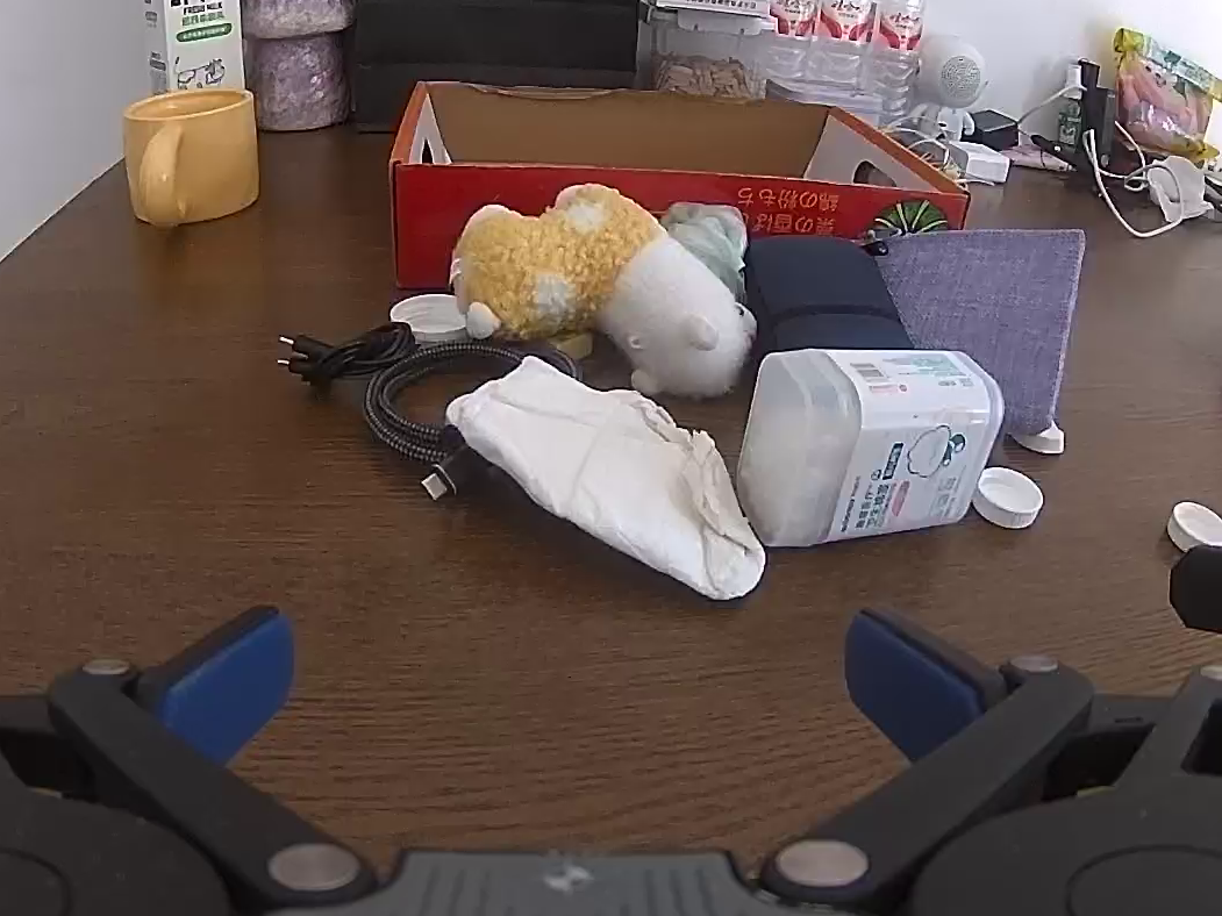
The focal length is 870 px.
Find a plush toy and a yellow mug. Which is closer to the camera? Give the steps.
Plush toy: pixel (585, 265), depth ≈ 37.8 cm
Yellow mug: pixel (191, 145), depth ≈ 51.7 cm
Comparison: 37.8 < 51.7
Closer to the camera: plush toy
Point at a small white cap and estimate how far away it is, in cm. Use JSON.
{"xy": [1012, 496], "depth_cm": 31.8}
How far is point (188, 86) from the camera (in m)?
0.67
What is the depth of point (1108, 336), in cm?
48.4
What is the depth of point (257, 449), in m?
0.33
